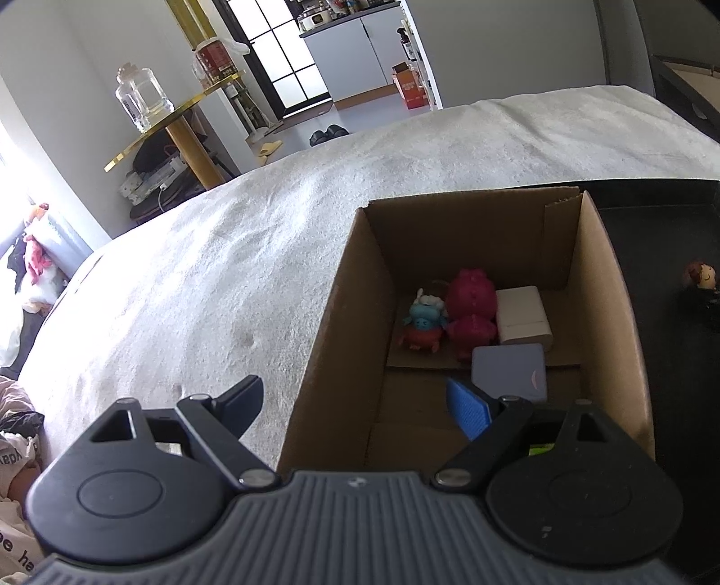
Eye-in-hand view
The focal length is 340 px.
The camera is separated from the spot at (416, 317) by 0.23 metres.
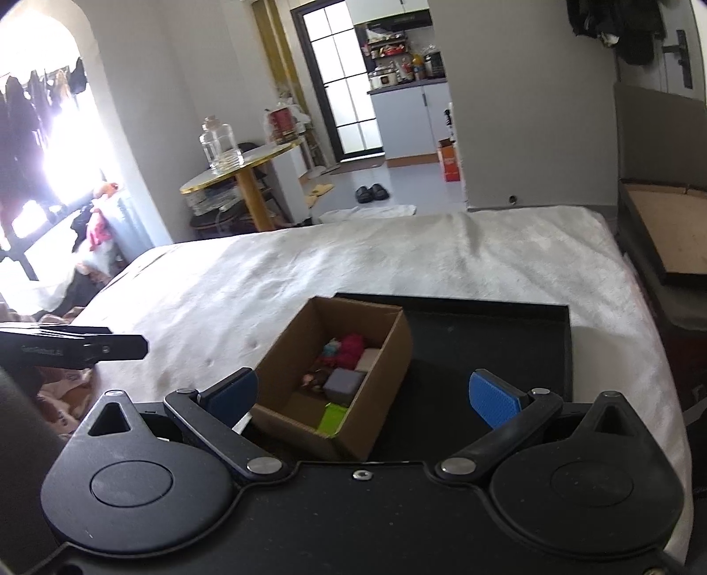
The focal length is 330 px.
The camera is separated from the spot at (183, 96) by 1.61 metres.
